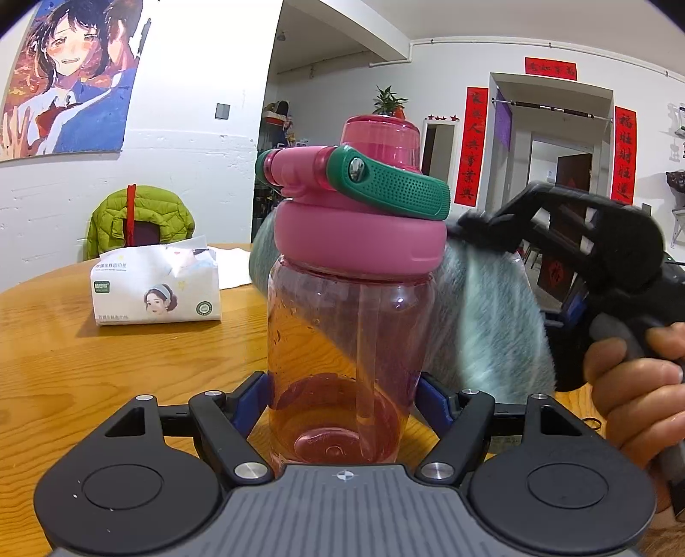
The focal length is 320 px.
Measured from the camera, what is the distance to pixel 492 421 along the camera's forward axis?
0.288 ft

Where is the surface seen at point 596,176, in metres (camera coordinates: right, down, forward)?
(2.765, -1.377, 2.525)

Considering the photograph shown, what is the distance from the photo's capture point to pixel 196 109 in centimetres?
128.7

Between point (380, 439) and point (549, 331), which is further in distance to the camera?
point (549, 331)

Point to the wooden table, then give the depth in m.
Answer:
(86, 368), 0.212 m

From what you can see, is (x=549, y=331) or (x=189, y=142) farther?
(x=189, y=142)

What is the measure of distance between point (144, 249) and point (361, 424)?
33.0 centimetres

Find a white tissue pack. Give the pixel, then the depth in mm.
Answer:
(156, 287), 296 mm

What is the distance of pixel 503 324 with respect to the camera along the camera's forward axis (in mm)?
136

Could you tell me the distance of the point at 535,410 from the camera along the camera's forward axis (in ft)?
0.265

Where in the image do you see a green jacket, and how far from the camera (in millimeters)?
[137, 218], 1118 millimeters

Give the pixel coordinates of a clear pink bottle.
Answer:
(346,342)

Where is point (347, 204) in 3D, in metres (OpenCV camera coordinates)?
(0.000, -0.029, 0.094)

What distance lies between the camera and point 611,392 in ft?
0.340

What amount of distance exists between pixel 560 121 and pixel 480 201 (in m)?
1.657

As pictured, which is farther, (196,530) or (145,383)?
(145,383)

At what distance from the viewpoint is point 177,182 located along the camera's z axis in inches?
53.66

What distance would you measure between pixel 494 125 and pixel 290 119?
2316mm

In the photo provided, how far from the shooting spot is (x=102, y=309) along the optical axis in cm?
27.1

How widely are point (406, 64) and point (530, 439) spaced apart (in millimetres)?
3343

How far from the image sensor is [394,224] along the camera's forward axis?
0.095m
